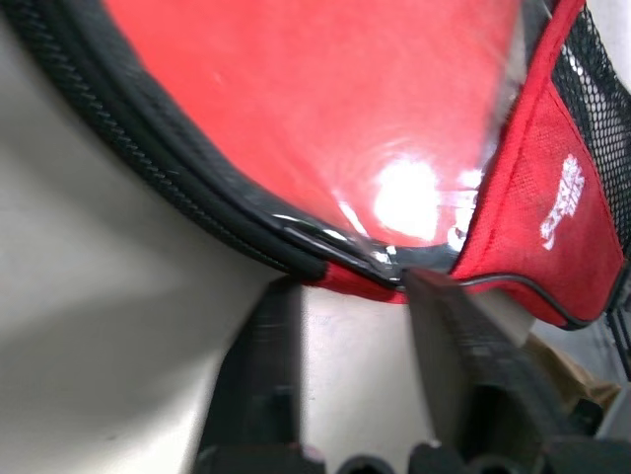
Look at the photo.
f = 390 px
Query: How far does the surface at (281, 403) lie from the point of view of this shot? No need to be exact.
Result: 6cm.
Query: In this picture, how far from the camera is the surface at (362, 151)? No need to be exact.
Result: 11cm.
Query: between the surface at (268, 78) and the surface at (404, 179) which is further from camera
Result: The surface at (404, 179).
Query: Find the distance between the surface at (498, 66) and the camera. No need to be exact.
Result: 15cm.
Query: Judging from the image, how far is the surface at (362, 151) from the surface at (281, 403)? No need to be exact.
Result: 7cm.
